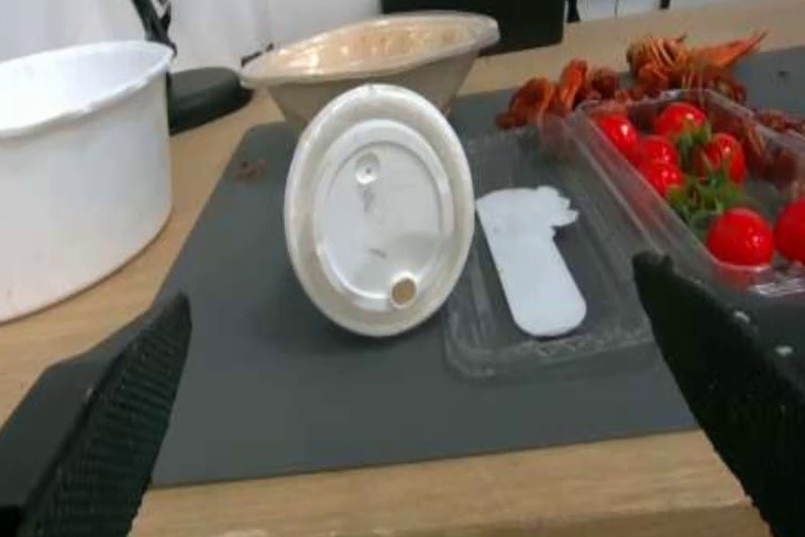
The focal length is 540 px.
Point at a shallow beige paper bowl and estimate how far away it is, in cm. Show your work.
Location: (296, 75)
Edges: (246, 86), (475, 57)
Span in the image = √((475 - 246)² + (86 - 57)²) = 231 px
True span ≈ 17.9 cm
Depth = focal length · true span / span in the image = 540 · 17.9 / 231 = 41.8 cm
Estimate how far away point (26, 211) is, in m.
0.31
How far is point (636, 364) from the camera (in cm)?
22.6
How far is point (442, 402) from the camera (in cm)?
22.6
